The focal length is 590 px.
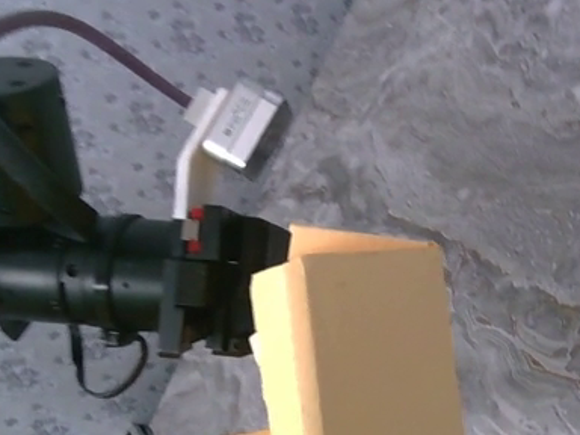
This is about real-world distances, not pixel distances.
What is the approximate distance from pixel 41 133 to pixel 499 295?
294 millimetres

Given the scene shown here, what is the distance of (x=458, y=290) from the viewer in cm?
42.5

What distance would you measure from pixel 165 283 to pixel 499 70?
0.369m

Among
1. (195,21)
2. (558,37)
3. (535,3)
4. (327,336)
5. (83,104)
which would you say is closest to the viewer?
(327,336)

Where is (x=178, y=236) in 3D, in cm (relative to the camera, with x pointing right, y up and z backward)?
(-4.8, -0.9, -26.0)

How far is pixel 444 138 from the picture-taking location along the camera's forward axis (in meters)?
0.518

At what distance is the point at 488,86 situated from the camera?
49.9 cm

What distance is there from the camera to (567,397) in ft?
1.049

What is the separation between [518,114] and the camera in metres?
0.455

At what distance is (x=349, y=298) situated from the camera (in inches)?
5.06

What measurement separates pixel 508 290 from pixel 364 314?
0.955 feet

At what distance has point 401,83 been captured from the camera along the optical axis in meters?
0.618

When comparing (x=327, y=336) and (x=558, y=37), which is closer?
(x=327, y=336)

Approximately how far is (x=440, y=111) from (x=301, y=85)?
1.118ft

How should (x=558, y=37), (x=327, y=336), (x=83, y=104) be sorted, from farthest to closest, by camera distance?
(x=83, y=104) → (x=558, y=37) → (x=327, y=336)

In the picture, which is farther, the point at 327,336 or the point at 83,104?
the point at 83,104

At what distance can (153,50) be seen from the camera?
75.3 centimetres

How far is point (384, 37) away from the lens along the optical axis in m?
0.692

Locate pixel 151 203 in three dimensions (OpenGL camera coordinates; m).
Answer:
(-0.174, 0.017, -0.767)

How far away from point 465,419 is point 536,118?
22.8cm

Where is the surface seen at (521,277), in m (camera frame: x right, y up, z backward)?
(0.155, -0.040, -0.383)
